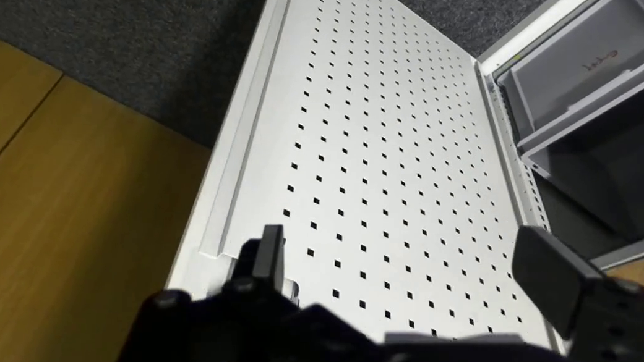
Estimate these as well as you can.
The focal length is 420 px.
Of the wooden cabinet seen at (60,225) and the white perforated cabinet door seen at (378,133), which has the smaller depth? Reply in plain English. -> Depth-wise, of the wooden cabinet seen at (60,225) and the white perforated cabinet door seen at (378,133), the nearer is the white perforated cabinet door.
depth from camera for the surface at (55,306)
No need to be exact. Reply in plain English. -> In this image, the depth of the surface at (55,306) is roughly 106 centimeters.
What's the front-to-back distance from the surface at (529,269) to the surface at (7,83), relative to the camera? No need to be exact. Reply in plain English. -> The surface at (7,83) is more remote from the camera than the surface at (529,269) by 115 centimeters.
what is distance between the white perforated cabinet door seen at (378,133) and the wooden cabinet seen at (60,225)
No need to be exact. Reply in plain English. -> The segment joining the white perforated cabinet door seen at (378,133) and the wooden cabinet seen at (60,225) has a length of 97 centimeters.
between the surface at (199,246) and the surface at (517,134) which is further from camera
Reply in plain English. -> Between the surface at (199,246) and the surface at (517,134), the one lying at greater depth is the surface at (517,134).
How far into the scene is the surface at (57,92), counting from the camera? No need to be exact. Reply in plain English. -> From the viewpoint of this photo, the surface at (57,92) is 138 centimeters away.
